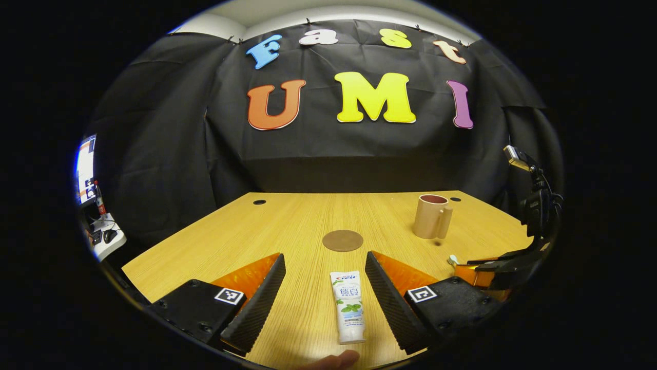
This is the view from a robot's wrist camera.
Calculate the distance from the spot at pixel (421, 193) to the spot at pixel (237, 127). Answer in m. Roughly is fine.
~0.89 m
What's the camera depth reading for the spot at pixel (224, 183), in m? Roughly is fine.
~0.67 m
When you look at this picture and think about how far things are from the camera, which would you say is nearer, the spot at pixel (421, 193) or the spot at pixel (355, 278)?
the spot at pixel (355, 278)
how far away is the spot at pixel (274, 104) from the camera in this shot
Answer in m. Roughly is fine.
~0.61 m
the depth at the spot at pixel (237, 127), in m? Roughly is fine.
~0.61 m
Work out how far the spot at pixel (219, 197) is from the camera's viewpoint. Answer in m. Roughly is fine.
~0.68 m
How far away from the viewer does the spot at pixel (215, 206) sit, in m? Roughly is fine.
~0.66 m
